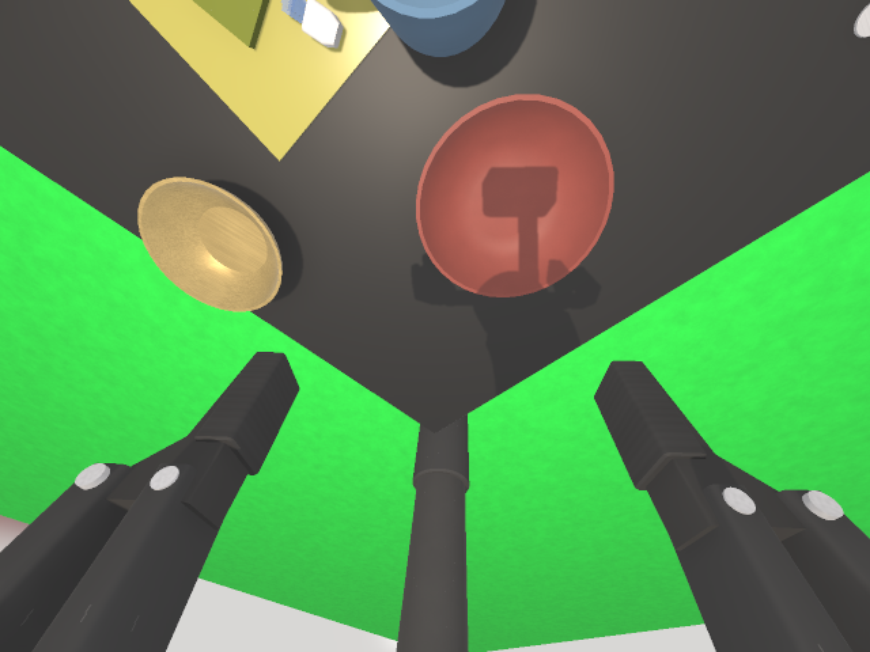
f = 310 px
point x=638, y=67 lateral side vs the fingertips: right
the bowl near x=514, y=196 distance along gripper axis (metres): 0.202
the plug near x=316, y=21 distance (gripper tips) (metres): 0.242
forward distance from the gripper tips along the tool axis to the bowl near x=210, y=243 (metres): 0.207
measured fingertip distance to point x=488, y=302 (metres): 0.229
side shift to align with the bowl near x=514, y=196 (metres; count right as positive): +0.055
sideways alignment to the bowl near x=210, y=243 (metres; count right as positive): -0.229
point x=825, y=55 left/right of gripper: right
